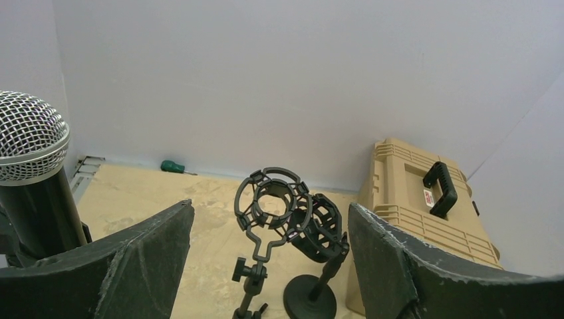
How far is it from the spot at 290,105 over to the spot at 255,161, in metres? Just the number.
0.194
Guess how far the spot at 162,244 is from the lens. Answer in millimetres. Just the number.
108
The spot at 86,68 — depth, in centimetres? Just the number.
59.6
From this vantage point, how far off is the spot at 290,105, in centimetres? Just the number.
71.6
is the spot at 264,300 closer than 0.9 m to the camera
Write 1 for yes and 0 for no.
1
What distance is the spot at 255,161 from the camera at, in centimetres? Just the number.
81.0
